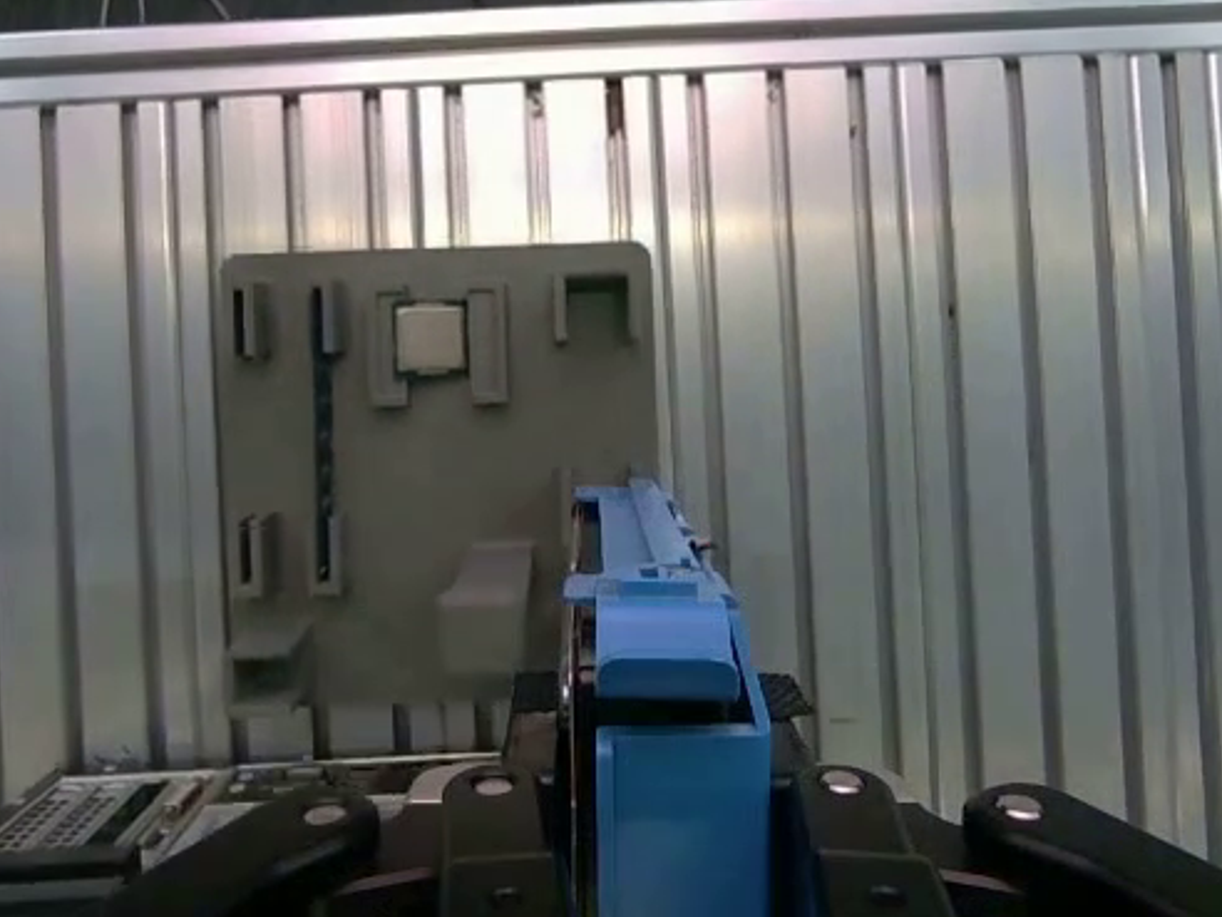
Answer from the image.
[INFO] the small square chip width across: 3.1 cm.
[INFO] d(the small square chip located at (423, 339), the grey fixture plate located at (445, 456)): 5.7 cm.
